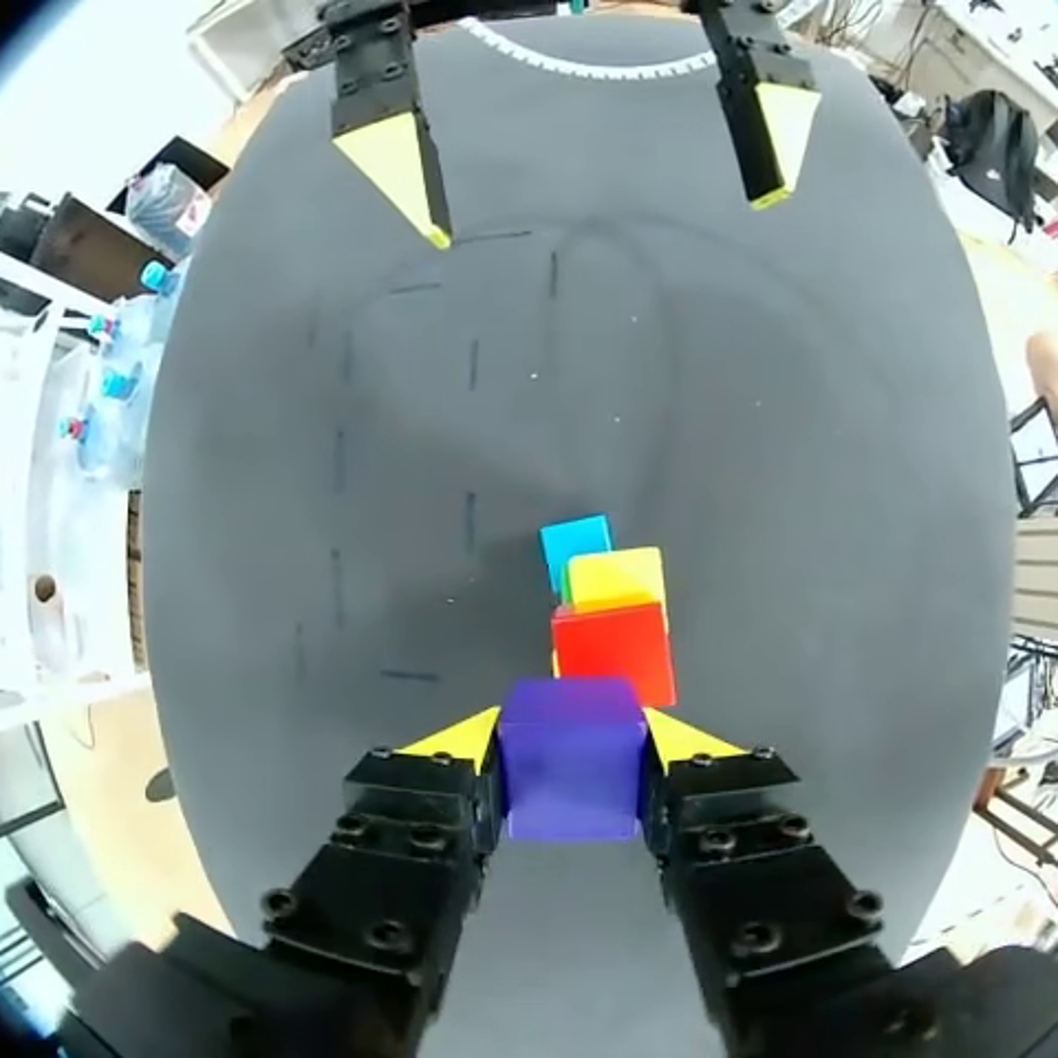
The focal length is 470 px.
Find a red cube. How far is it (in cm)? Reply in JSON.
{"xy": [620, 640], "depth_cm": 12.3}
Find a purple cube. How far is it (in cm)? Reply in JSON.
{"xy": [571, 732], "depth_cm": 8.4}
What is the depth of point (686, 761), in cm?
7.8
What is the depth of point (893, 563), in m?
0.231
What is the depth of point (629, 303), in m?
0.242
